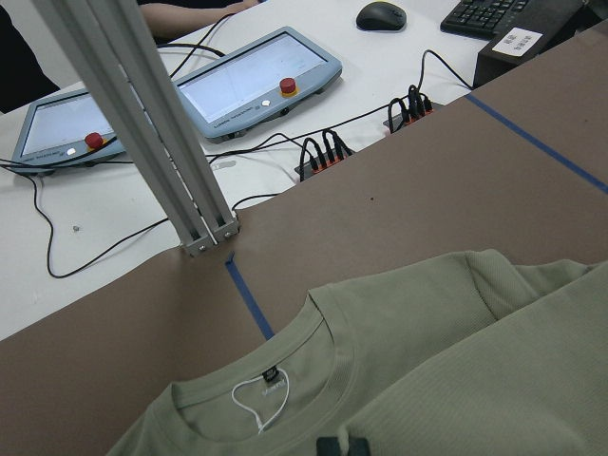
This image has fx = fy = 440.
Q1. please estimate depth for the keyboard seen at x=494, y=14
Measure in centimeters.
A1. 87.8

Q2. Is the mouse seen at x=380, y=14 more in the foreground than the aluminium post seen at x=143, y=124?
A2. no

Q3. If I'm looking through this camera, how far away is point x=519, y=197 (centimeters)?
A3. 49.8

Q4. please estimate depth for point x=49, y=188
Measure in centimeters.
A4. 79.5

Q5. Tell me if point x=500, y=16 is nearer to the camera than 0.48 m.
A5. no

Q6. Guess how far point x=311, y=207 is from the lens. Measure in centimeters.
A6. 53.6

